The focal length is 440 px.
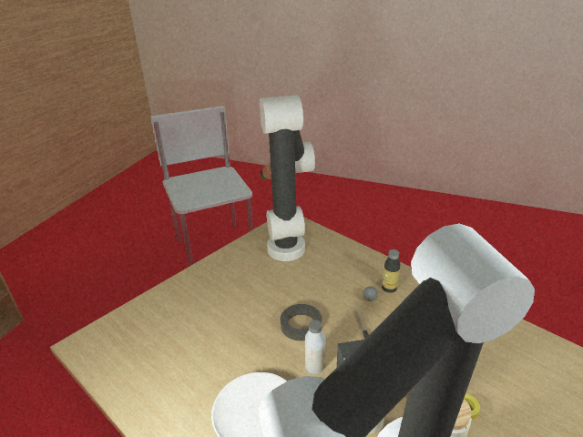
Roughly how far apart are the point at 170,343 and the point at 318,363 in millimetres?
394

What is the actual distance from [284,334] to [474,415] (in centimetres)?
49.0

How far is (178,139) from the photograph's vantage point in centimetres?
258.0

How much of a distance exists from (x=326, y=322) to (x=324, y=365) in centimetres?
14.5

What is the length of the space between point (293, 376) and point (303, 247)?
48.3cm

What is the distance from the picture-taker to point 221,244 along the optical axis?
2876 millimetres

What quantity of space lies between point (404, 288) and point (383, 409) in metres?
0.889

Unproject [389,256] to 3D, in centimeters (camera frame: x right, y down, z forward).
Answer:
(28.0, 10.8, 123.2)

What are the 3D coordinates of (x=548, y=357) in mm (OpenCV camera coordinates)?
(651, 352, 1069)

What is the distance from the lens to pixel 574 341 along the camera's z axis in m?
2.104

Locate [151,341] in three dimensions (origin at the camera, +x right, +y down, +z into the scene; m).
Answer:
(-0.363, 0.322, 1.157)

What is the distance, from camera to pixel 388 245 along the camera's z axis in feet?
9.261

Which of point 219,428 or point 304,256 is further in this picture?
point 304,256

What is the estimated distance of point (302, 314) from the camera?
4.003ft

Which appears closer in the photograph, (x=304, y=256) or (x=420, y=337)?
(x=420, y=337)

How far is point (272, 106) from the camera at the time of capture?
1.179 meters

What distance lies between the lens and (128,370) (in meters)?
1.081

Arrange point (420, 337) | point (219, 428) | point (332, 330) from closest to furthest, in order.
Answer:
point (420, 337) < point (219, 428) < point (332, 330)

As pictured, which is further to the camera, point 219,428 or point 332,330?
point 332,330

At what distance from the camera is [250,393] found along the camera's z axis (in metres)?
1.000

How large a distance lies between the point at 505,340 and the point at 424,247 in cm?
79.7

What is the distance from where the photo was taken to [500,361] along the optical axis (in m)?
1.063

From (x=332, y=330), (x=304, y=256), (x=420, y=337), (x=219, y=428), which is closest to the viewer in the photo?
(x=420, y=337)
